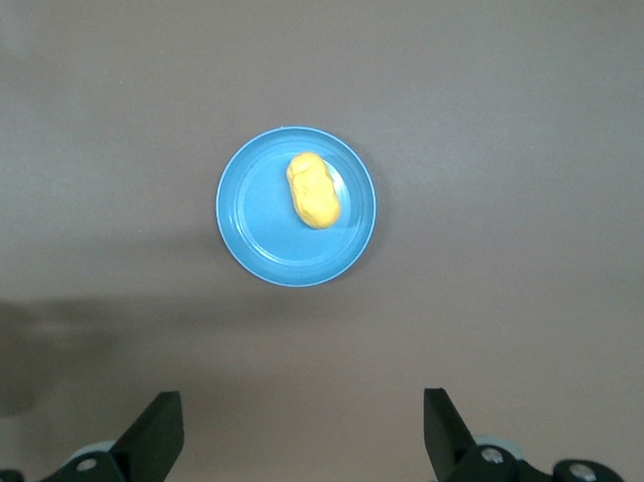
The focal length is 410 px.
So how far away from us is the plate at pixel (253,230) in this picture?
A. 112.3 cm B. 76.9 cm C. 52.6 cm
C
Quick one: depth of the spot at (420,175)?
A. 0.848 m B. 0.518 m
B
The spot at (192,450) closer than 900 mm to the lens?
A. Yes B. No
A
